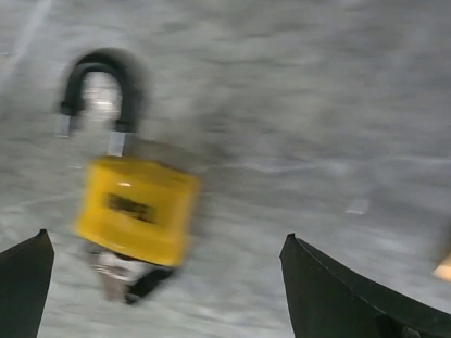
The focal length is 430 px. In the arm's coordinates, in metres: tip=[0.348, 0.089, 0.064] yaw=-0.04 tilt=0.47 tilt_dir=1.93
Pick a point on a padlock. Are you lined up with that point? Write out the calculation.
Padlock: at (133, 222)
Spot straight below the gripper: (181, 209)
Offset right in the image ~ -0.020 m
Offset up in the image ~ -0.007 m
Image right, in the arm's axes = (cos(yaw), sin(yaw)) = (cos(-0.04), sin(-0.04)) = (0.999, -0.040)
Image up, in the arm's axes = (-sin(yaw), cos(yaw)) = (0.040, 0.999)
Move = offset right * image right + offset up * image up = -0.020 * (0.999, -0.040) + (-0.007) * (0.040, 0.999) = (-0.020, -0.006) m
Goal = tip + move = (0.348, 0.089) + (-0.020, -0.006) = (0.328, 0.083) m
Distance to move = sqrt((-0.020)**2 + (-0.006)**2) = 0.021 m
Lined up (within 0.02 m)? 0.021 >= 0.02, so no
